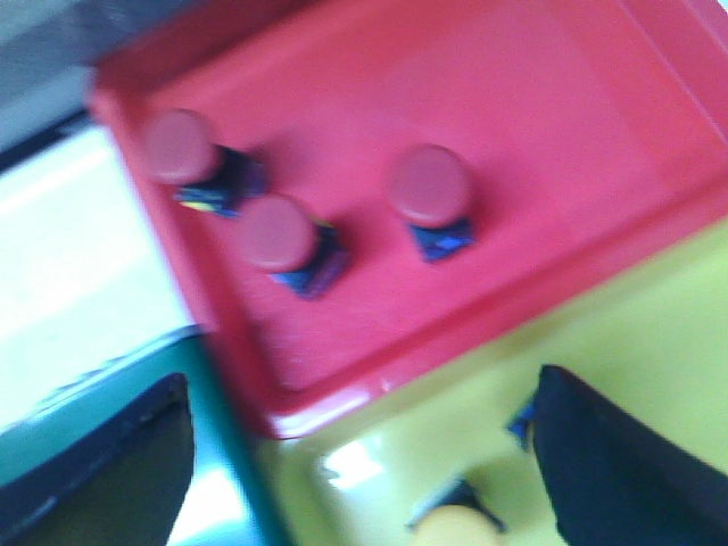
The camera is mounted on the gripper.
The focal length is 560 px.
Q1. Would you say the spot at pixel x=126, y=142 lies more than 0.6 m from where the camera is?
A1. No

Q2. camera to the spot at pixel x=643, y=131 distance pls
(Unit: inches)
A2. 12

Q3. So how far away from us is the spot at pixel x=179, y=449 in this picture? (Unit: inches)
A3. 4

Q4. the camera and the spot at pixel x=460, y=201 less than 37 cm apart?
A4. Yes

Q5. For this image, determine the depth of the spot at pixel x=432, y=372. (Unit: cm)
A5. 28

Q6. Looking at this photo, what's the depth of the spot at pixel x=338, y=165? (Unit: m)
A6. 0.34

